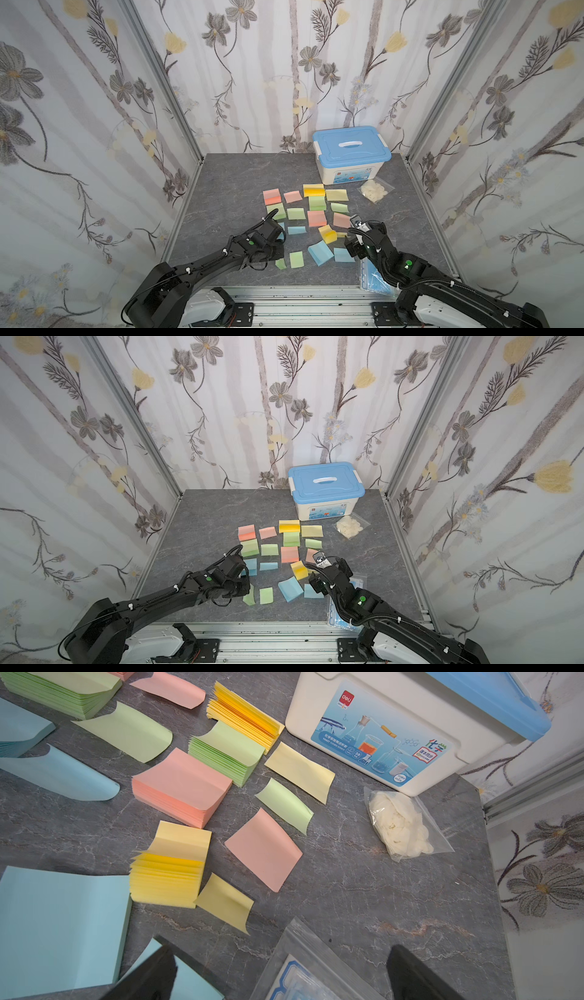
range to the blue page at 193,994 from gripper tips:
0.139 meters.
